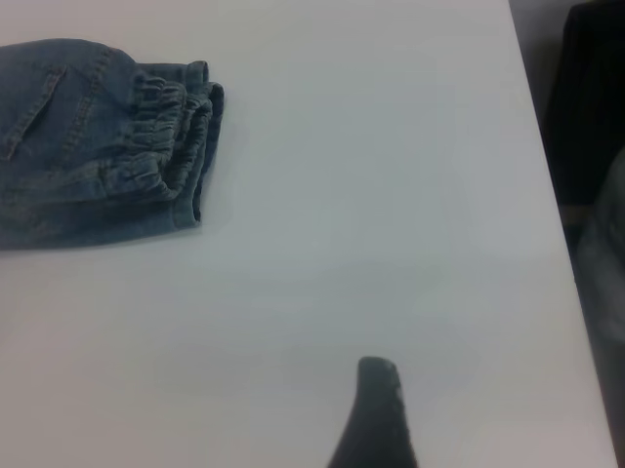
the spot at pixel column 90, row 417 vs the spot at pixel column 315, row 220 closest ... the spot at pixel column 90, row 417
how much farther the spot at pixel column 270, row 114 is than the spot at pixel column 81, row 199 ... 9.3 centimeters
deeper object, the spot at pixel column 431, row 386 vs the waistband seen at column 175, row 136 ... the waistband seen at column 175, row 136
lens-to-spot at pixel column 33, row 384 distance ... 42.6 centimeters
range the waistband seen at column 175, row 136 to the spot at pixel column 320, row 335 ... 21.0 centimeters
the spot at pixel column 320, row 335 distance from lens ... 43.7 centimeters
